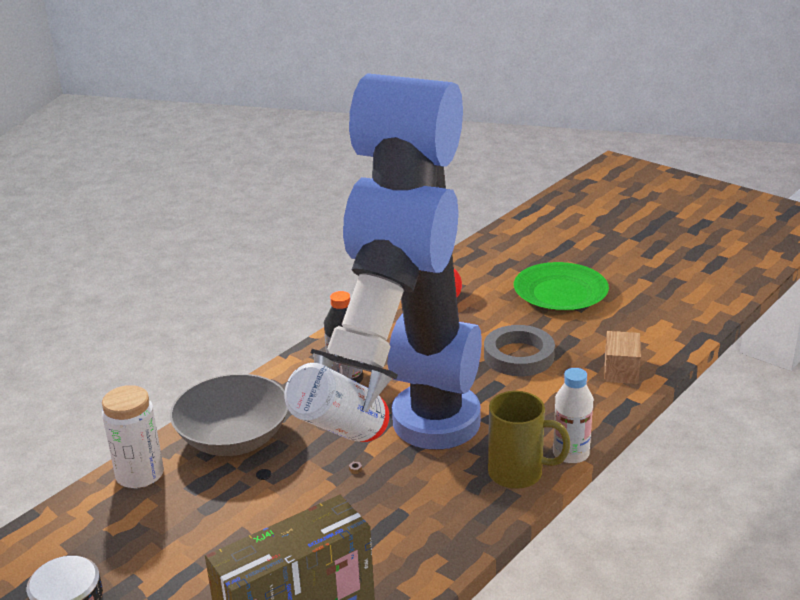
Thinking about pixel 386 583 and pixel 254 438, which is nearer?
pixel 386 583

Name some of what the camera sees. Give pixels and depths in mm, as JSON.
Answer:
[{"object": "jar", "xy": [132, 436], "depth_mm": 1460}, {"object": "bowl", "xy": [229, 413], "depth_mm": 1638}]

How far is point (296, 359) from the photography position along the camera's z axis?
1.772m

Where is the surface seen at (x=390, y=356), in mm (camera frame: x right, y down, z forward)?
(-13, 78, 1523)

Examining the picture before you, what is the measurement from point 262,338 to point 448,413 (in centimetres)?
185.5

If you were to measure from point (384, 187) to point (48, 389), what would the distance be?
2.184 meters

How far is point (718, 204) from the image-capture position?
2200 millimetres

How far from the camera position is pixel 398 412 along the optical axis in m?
1.583

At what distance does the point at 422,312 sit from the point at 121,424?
1.390ft

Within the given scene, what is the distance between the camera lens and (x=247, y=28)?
15.900 ft

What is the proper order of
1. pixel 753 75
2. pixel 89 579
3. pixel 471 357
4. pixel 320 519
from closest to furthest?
1. pixel 320 519
2. pixel 89 579
3. pixel 471 357
4. pixel 753 75

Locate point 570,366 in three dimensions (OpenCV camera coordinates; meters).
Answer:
(0.269, 0.105, 1.730)

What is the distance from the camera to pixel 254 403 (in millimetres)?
1639

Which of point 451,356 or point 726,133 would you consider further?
point 726,133

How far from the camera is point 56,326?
135.81 inches

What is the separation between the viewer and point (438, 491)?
1.487 metres

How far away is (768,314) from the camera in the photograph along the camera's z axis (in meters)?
3.082

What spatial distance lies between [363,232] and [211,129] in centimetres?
372.0
